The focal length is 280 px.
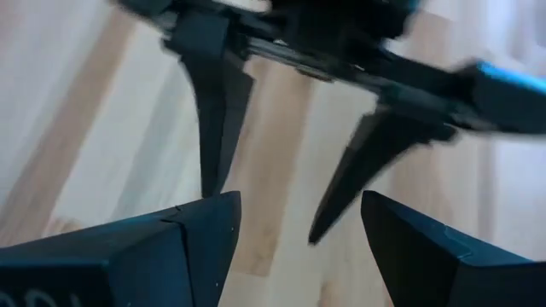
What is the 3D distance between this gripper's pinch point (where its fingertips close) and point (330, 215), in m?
0.04

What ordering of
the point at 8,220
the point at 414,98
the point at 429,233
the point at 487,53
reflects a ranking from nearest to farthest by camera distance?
the point at 429,233 → the point at 414,98 → the point at 8,220 → the point at 487,53

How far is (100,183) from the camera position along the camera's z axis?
222 mm

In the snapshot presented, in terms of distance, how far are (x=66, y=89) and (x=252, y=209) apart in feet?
0.63

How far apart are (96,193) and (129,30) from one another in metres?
0.15

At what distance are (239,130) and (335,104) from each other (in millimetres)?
132

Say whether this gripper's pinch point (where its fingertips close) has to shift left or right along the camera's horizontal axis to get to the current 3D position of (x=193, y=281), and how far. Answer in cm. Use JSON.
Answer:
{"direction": "left", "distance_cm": 2.9}

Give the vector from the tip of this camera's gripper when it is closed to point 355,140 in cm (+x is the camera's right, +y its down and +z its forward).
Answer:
(2.9, -2.7, 2.6)

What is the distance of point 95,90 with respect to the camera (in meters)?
0.24

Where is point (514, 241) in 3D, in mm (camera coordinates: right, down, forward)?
(223, 80, 256)

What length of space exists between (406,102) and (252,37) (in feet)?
0.25

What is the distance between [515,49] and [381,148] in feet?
1.04

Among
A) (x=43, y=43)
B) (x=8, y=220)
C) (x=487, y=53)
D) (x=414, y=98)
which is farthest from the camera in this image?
(x=487, y=53)

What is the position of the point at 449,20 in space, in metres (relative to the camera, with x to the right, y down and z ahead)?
(0.198, -0.155, 0.312)

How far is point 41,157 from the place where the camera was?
8.69 inches

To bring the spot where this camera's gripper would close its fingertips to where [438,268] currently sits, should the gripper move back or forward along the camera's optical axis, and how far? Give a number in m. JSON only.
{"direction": "back", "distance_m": 0.047}

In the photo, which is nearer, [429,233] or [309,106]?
[429,233]

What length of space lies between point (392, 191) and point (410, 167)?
0.03 meters

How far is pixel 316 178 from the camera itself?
246mm

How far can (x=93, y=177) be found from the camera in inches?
8.74

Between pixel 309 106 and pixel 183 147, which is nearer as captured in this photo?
pixel 183 147

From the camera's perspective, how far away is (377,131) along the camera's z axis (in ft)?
0.41

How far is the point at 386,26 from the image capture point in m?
0.11

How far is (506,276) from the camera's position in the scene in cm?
4.6

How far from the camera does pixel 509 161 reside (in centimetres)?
27.7

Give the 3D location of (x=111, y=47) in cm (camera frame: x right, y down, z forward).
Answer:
(-15.0, -10.0, 25.1)

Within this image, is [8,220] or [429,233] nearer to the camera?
[429,233]
